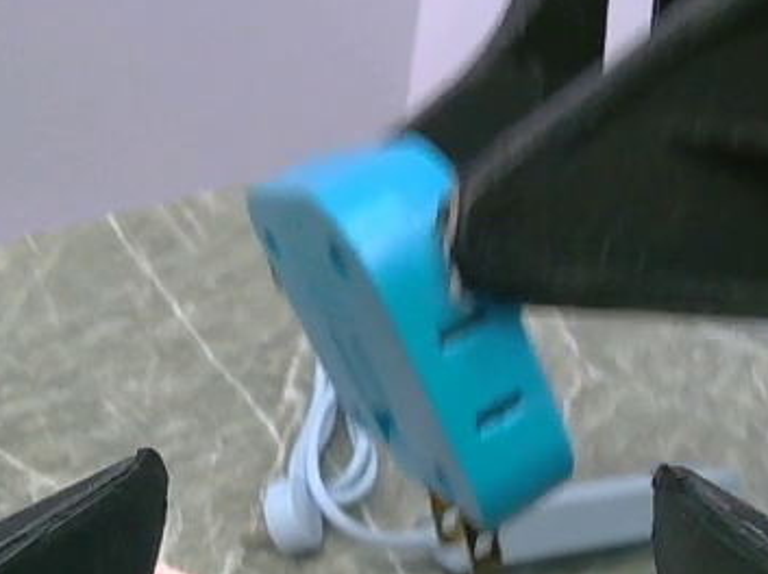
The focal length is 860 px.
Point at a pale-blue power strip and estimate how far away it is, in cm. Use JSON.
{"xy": [434, 368], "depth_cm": 10.7}
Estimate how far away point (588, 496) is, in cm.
43.0
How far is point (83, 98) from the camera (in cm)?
63.0
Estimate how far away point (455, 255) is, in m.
0.101
